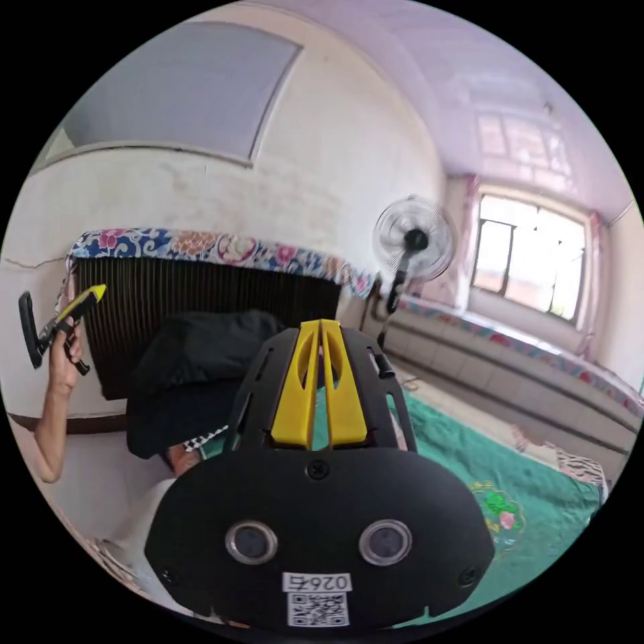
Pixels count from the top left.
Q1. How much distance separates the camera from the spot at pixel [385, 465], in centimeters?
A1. 4.4 cm

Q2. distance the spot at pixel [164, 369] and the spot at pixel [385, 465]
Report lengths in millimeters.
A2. 463 mm

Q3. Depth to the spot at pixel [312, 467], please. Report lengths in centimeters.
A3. 4.6 cm

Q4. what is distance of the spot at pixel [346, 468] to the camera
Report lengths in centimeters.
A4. 4.5 cm

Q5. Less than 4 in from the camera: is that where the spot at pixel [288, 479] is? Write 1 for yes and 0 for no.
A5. 1

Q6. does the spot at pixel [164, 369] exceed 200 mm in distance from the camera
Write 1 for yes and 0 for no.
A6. 1

